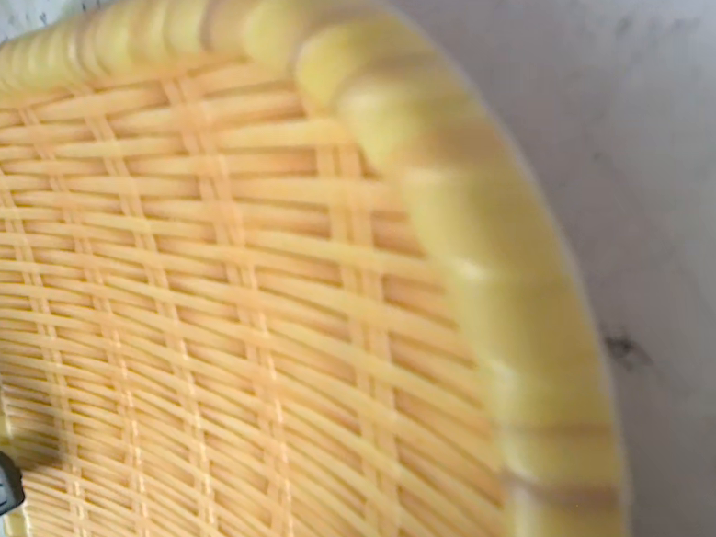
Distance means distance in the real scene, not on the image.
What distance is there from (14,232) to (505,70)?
0.141m

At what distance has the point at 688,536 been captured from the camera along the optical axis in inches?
2.67

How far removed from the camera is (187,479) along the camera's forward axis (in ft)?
0.431

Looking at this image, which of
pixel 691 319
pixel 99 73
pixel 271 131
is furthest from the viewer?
pixel 99 73

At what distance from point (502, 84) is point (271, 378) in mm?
55

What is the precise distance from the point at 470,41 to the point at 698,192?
3.3 cm

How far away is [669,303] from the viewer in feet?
0.224

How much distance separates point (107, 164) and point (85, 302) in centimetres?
4.0

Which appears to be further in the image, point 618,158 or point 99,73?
point 99,73

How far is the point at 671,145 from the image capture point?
0.068m

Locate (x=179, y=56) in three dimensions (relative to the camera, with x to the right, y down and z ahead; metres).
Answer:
(-0.025, -0.027, 0.096)

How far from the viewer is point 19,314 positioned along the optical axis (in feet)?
0.581

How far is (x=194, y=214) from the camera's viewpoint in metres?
0.110

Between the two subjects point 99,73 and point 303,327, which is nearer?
point 303,327

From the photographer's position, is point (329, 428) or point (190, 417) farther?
point (190, 417)

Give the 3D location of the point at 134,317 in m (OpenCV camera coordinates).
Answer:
(-0.049, 0.011, 0.136)

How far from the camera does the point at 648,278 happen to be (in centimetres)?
7.0

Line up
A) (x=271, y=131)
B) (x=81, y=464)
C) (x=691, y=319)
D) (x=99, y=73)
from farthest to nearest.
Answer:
1. (x=81, y=464)
2. (x=99, y=73)
3. (x=271, y=131)
4. (x=691, y=319)

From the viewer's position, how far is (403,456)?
0.084m

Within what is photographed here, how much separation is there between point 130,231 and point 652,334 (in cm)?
9.9

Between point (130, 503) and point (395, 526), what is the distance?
0.309 feet

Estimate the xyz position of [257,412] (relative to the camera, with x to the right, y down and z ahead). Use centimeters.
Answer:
(-1.8, 2.5, 10.9)

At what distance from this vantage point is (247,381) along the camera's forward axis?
110mm
